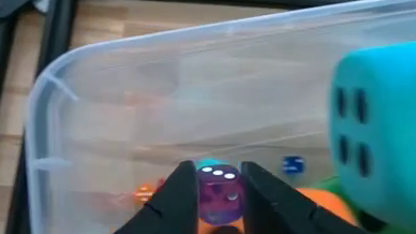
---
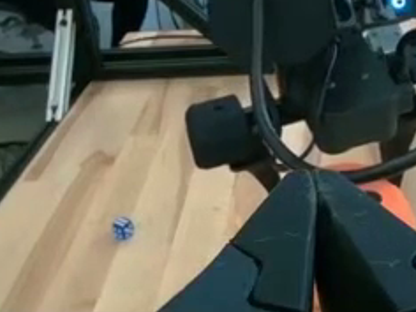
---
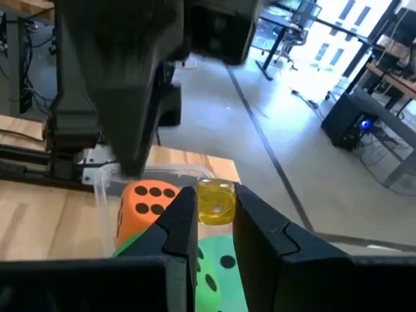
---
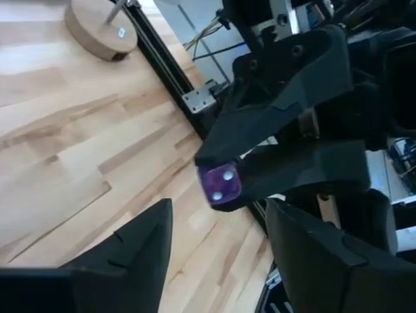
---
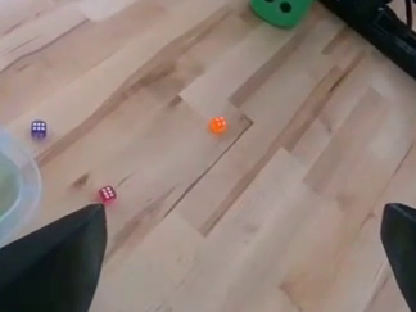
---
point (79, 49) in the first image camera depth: 16.0 centimetres
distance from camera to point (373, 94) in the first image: 15.1 centimetres
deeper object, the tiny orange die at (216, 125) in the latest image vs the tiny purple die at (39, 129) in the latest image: The tiny orange die
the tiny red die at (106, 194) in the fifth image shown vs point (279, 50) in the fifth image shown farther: Point (279, 50) in the fifth image shown
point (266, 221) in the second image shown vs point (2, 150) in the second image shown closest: Point (266, 221) in the second image shown
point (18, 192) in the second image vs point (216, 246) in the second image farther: Point (18, 192) in the second image
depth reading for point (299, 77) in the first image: 32.5 centimetres
